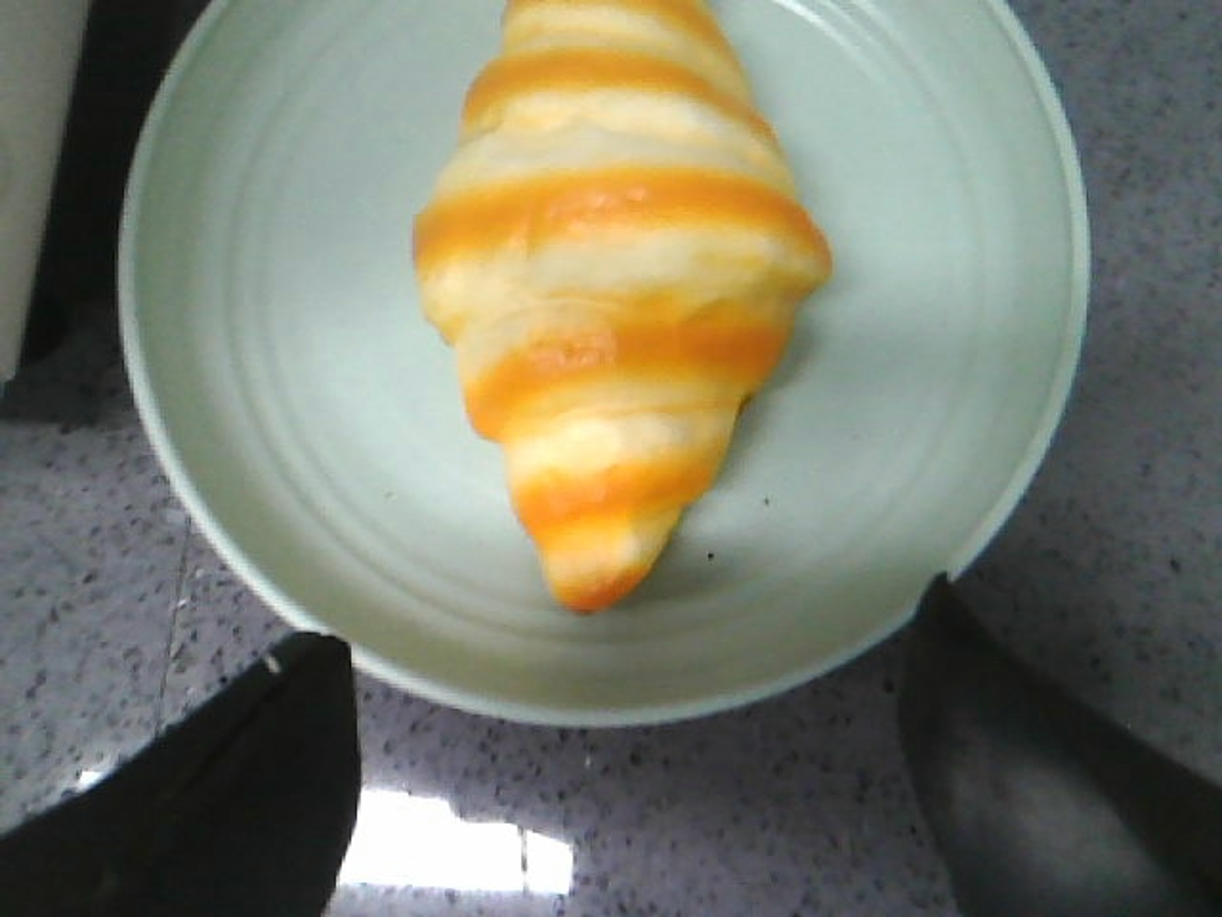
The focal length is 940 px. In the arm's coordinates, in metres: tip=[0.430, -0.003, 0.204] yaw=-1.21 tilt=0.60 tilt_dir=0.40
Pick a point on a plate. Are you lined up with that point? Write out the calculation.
Plate: at (294, 383)
Spot straight below the gripper: (637, 686)
Offset right in the picture ≈ -0.074 m
Offset up in the picture ≈ 0.067 m
Picture right, in the arm's axes = (cos(yaw), sin(yaw)) = (cos(-1.21), sin(-1.21)) = (0.353, -0.936)
Picture up, in the arm's axes = (-sin(yaw), cos(yaw)) = (0.936, 0.353)
Move = offset right × picture right + offset up × picture up = -0.074 × (0.353, -0.936) + 0.067 × (0.936, 0.353) = (0.037, 0.093) m
New position = tip + move = (0.430, -0.003) + (0.037, 0.093) = (0.467, 0.090) m
Distance to move = √(0.037² + 0.093²) = 0.100 m
Lined up (within 0.02 m)? 0.100 ≥ 0.02, so no
